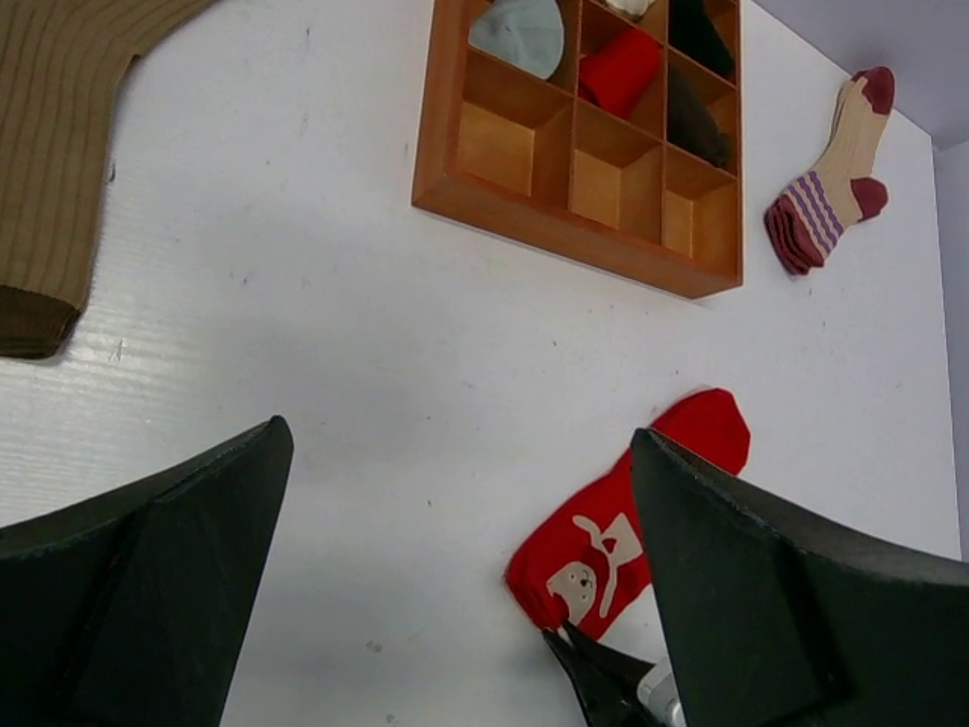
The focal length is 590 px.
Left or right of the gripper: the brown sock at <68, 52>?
With the gripper as reference, the brown sock at <68, 52> sits to the left.
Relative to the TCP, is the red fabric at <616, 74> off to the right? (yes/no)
yes
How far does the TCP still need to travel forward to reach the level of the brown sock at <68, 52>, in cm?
To be level with the brown sock at <68, 52>, the gripper must still advance 21.0 cm.
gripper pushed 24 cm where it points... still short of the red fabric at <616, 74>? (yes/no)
yes
